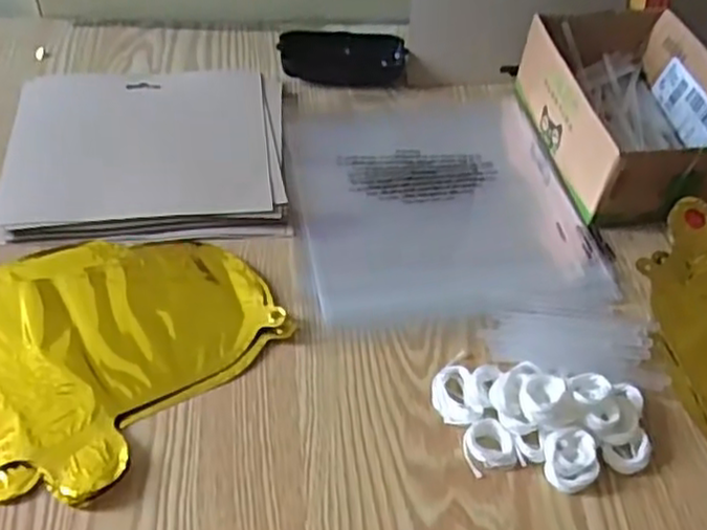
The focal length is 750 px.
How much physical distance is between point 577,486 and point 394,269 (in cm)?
18.8

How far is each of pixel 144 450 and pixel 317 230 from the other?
202 millimetres

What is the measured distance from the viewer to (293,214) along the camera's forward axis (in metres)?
0.55

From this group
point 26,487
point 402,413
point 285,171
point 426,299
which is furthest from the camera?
point 285,171

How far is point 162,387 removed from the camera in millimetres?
441

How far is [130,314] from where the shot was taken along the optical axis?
474 millimetres

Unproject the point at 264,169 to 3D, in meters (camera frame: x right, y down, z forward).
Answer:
(-0.069, -0.075, 0.580)

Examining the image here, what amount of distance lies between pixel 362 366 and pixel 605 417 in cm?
14.4

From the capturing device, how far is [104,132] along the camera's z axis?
59.6 cm

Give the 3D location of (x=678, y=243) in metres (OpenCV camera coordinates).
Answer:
(0.234, -0.016, 0.543)

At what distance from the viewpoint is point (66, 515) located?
15.18 inches

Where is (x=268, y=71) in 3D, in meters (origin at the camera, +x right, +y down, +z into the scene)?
(-0.076, -0.172, 0.663)

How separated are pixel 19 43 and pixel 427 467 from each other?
0.54 metres

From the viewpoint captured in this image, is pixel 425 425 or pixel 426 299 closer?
pixel 425 425

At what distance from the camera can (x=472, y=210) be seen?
1.852 feet

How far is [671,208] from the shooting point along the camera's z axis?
0.56 m

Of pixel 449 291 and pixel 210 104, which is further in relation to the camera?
pixel 210 104

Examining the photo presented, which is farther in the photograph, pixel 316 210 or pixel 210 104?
pixel 210 104

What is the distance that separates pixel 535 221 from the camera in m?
0.56

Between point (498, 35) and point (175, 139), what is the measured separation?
0.31 metres

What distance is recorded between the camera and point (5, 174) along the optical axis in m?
0.55

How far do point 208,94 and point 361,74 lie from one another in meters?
0.14

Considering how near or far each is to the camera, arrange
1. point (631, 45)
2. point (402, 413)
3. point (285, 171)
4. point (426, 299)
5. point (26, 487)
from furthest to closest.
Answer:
point (631, 45) → point (285, 171) → point (426, 299) → point (402, 413) → point (26, 487)
